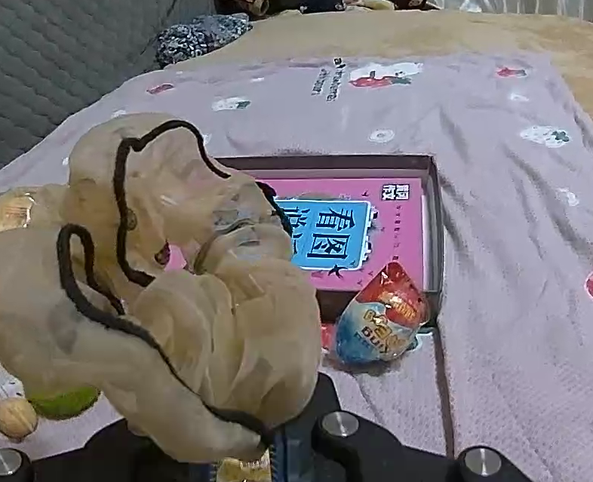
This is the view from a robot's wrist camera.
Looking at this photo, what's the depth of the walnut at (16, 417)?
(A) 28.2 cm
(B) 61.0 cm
A

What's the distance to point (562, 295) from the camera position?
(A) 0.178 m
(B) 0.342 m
B

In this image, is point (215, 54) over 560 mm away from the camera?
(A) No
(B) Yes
B

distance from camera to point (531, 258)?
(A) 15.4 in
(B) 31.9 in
A

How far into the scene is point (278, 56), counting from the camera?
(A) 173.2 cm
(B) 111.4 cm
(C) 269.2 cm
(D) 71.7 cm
B

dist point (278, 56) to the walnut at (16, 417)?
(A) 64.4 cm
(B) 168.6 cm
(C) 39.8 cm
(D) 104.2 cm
D

